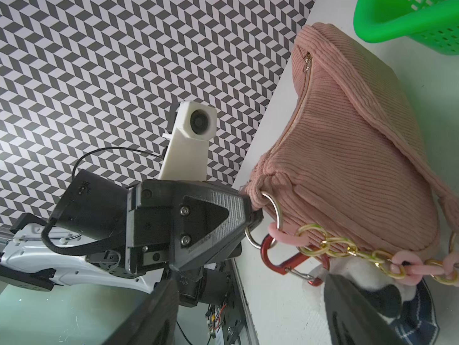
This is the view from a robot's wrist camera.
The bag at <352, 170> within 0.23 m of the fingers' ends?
yes
